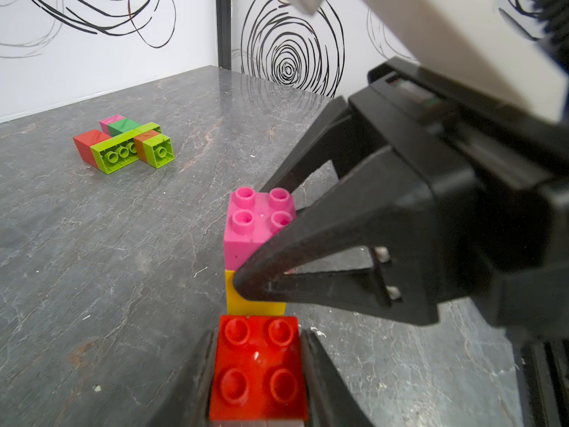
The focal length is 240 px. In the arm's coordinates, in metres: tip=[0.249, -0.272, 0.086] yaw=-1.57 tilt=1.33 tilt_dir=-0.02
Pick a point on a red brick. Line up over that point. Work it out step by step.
Red brick: at (257, 355)
Where the gripper would land: (258, 350)
Offset right in the picture: about -0.001 m
Offset up in the picture: about -0.005 m
Picture right, in the arm's axes = (cos(yaw), sin(yaw)) = (cos(-1.57), sin(-1.57)) = (0.001, -1.000)
Picture up, in the arm's axes = (-sin(yaw), cos(yaw)) = (1.000, 0.001)
Move = offset right * picture right + offset up * picture up = -0.001 * (0.001, -1.000) + (-0.005) * (1.000, 0.001) = (-0.005, 0.001) m
Goal = tip + move = (0.249, -0.272) + (-0.005, 0.001) = (0.244, -0.271) m
Length of the move = sqrt((-0.005)^2 + 0.001^2) = 0.005 m
Lined up before the move (within 0.02 m)? 0.005 < 0.02, so yes
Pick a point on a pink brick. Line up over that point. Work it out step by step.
Pink brick: at (257, 221)
Where the gripper would land: (258, 350)
Offset right in the picture: about -0.002 m
Offset up in the picture: about 0.037 m
Picture right, in the arm's axes = (cos(yaw), sin(yaw)) = (cos(-1.57), sin(-1.57)) = (0.001, -1.000)
Picture up, in the arm's axes = (-sin(yaw), cos(yaw)) = (1.000, 0.001)
Move = offset right * picture right + offset up * picture up = -0.002 * (0.001, -1.000) + 0.037 * (1.000, 0.001) = (0.037, 0.002) m
Goal = tip + move = (0.249, -0.272) + (0.037, 0.002) = (0.286, -0.270) m
Length of the move = sqrt(0.037^2 + 0.002^2) = 0.037 m
Lined up before the move (within 0.02 m)? 0.037 >= 0.02, so no
